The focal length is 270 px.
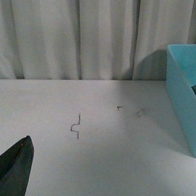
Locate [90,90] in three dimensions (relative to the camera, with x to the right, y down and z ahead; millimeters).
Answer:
(-15, -16, 602)

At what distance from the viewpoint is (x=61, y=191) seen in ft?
1.288

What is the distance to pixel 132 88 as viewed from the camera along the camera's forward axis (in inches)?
23.98

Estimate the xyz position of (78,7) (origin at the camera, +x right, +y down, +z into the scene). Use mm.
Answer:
(-38, -182, 535)

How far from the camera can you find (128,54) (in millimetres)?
593

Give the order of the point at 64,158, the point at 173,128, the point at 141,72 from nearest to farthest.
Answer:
the point at 64,158
the point at 173,128
the point at 141,72

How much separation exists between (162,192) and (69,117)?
229 mm

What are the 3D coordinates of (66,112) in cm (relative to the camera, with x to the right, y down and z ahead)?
(-6.2, 2.8, 54.2)

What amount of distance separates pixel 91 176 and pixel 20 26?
0.336 m

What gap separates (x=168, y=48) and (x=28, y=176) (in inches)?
19.31

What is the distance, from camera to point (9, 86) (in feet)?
2.046

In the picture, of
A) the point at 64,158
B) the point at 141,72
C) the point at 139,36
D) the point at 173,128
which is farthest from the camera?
the point at 141,72

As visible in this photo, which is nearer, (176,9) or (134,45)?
(176,9)

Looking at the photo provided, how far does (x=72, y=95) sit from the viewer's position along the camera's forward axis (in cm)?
58.8

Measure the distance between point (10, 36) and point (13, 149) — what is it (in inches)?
21.11

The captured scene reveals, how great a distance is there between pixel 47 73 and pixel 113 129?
23.0 cm

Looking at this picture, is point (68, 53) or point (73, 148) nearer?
point (73, 148)

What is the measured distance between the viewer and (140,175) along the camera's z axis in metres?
0.411

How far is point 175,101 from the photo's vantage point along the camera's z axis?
525 millimetres

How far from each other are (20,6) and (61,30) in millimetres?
93

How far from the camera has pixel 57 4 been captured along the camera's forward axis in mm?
527

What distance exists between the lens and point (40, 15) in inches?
21.14

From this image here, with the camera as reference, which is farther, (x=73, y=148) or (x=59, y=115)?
(x=59, y=115)
